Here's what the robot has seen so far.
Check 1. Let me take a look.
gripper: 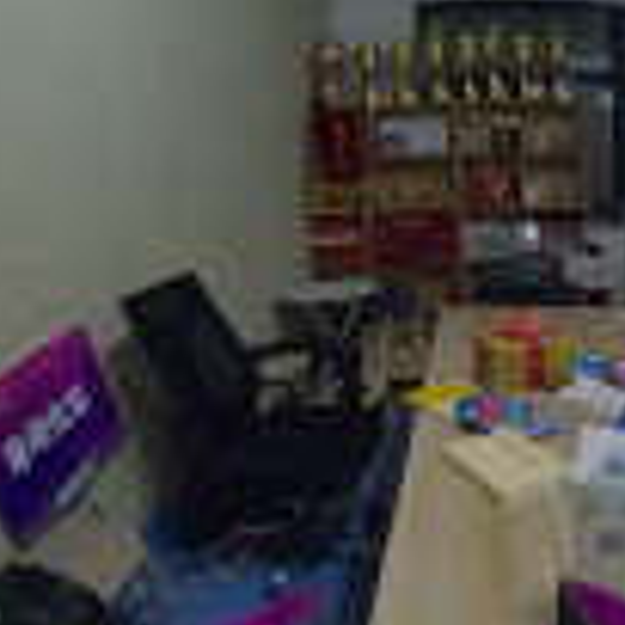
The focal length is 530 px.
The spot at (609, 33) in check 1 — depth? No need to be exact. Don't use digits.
Three hundred nine centimetres
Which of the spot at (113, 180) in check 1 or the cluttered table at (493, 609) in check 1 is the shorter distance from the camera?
The cluttered table at (493, 609) in check 1
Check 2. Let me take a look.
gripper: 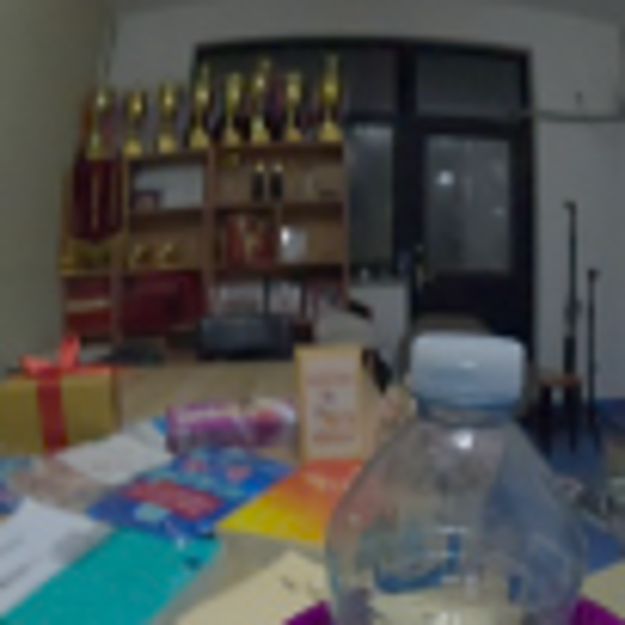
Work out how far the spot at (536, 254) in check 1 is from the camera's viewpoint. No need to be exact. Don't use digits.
Three hundred thirty-five centimetres
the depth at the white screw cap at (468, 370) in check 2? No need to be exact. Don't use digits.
Ten centimetres
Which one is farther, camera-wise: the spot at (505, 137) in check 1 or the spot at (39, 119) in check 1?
The spot at (505, 137) in check 1
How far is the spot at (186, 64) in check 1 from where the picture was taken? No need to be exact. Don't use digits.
Two hundred fifteen centimetres
